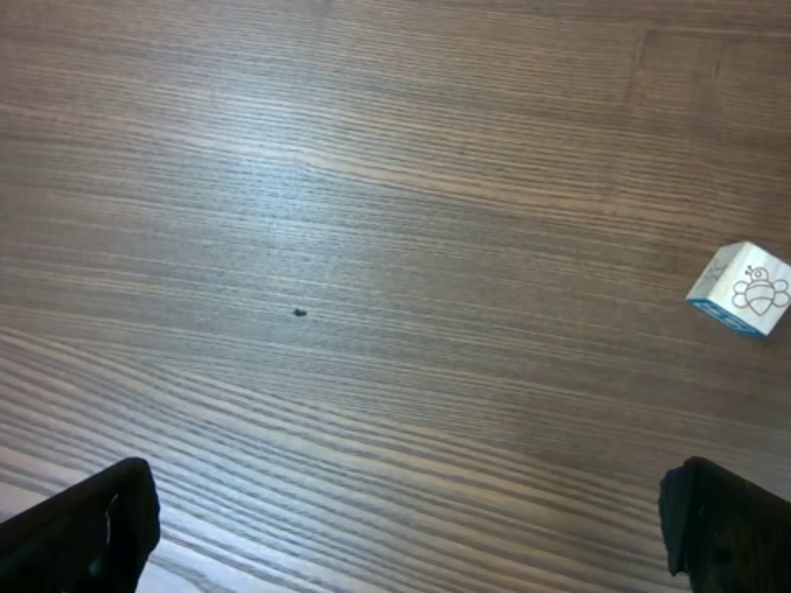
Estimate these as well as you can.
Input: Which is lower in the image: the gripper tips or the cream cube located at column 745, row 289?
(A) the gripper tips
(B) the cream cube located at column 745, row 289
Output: A
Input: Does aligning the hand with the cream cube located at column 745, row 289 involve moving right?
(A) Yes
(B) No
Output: A
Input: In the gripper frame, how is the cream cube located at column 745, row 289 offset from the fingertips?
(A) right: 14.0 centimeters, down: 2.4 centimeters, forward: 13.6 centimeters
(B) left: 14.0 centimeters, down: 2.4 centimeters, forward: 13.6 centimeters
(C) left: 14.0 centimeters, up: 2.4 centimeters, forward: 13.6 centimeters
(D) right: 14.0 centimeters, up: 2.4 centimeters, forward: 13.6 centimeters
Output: A
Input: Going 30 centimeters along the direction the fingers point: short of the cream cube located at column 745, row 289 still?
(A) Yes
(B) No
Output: B
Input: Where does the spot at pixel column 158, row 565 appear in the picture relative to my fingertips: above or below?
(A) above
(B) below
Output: B
